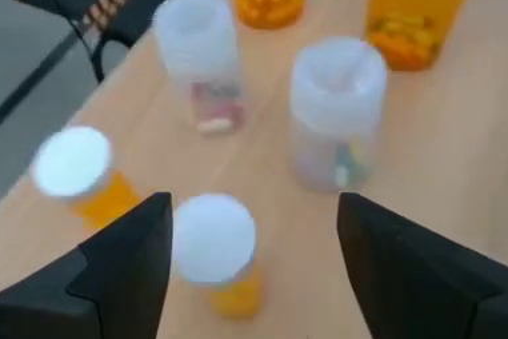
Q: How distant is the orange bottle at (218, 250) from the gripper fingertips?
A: 0.6 inches
